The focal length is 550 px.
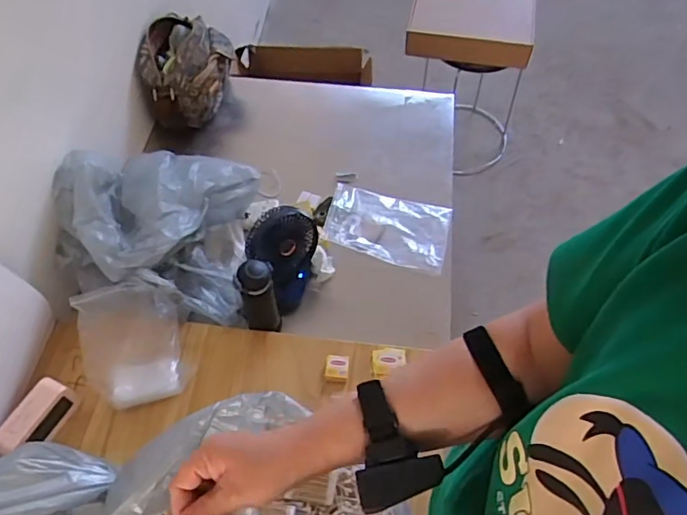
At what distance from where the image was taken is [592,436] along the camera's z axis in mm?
290

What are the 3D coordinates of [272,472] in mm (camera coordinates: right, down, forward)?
(-59, 178, 452)

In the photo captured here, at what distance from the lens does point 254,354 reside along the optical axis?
1.084 m

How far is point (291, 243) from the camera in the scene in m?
1.120

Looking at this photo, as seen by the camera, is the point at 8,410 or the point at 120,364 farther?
the point at 120,364

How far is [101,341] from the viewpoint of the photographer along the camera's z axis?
105.7 centimetres

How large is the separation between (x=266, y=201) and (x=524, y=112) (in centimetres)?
132.0

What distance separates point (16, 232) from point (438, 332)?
86.2 cm

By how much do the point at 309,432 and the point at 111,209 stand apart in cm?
82.3

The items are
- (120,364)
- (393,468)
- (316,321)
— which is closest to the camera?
(393,468)

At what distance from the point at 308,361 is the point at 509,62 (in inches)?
49.11

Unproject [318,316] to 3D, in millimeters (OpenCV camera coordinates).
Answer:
(-56, 133, 1228)

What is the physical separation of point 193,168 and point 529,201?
127.6 cm

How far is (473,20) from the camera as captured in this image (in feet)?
6.464

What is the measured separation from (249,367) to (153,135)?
0.832 m

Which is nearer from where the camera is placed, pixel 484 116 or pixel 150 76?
pixel 150 76

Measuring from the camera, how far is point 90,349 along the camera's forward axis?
1040 mm

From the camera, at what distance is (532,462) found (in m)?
0.350

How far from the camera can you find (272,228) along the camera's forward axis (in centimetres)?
110.3

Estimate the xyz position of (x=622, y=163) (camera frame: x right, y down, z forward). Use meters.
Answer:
(1.075, -0.361, 2.107)

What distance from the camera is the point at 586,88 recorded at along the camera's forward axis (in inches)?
87.16

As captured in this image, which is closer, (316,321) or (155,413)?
(155,413)

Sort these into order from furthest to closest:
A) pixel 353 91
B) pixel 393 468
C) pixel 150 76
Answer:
pixel 353 91 > pixel 150 76 > pixel 393 468
